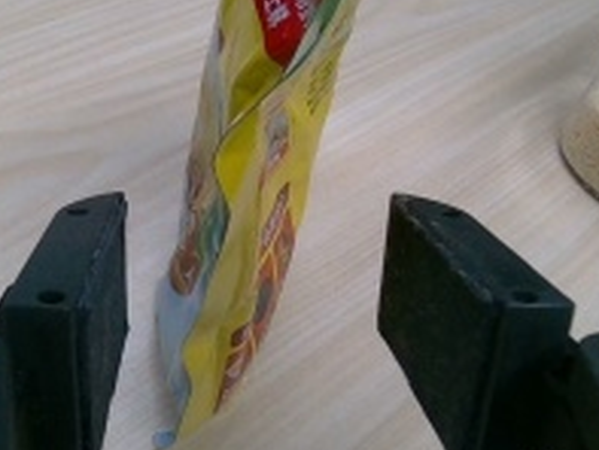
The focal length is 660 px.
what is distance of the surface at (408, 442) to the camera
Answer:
The depth is 18.6 cm.
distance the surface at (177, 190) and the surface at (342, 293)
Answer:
6.7 cm or so.
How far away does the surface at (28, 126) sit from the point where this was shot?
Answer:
That's 23.2 cm.
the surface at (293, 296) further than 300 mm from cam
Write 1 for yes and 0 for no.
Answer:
0
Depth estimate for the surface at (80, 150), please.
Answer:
I'd estimate 23.0 cm.
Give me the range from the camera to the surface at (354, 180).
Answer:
About 25.5 cm from the camera.
